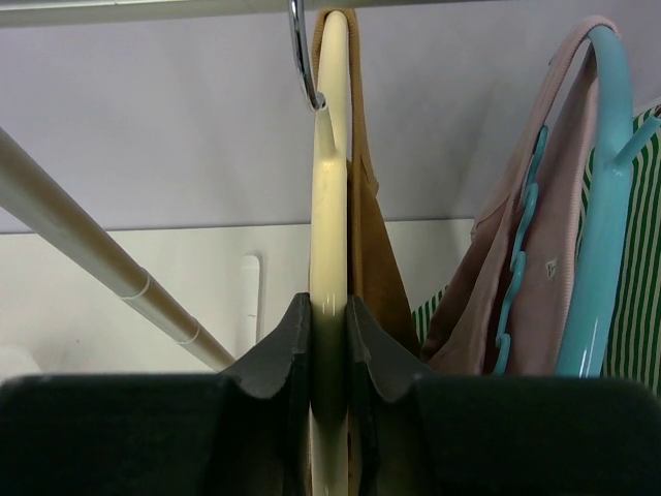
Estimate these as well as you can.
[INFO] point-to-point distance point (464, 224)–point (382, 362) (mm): 602
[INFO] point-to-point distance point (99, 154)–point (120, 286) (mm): 365
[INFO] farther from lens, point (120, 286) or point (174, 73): point (174, 73)
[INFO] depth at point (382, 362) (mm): 85
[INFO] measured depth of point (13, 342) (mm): 588
